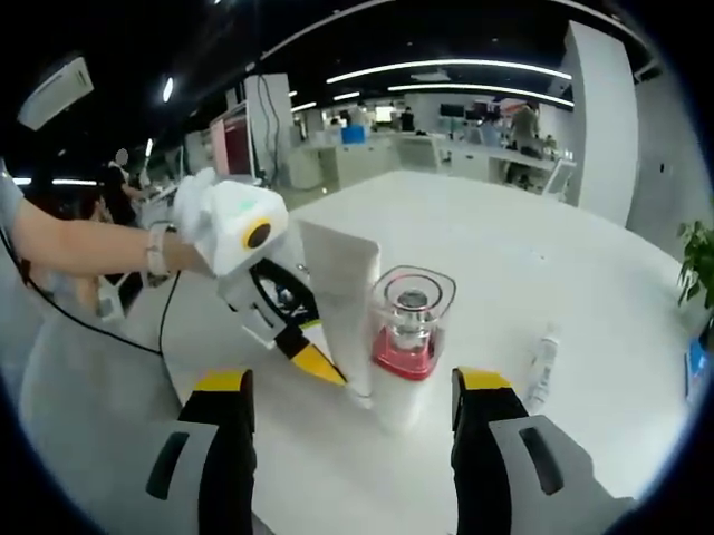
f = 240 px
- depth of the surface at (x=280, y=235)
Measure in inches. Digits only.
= 7.5
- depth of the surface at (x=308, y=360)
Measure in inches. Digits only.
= 7.0
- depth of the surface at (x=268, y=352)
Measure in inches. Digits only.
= 11.3
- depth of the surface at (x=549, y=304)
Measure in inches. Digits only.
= 11.1
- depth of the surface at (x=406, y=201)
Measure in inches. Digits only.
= 28.1
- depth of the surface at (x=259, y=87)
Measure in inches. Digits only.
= 123.5
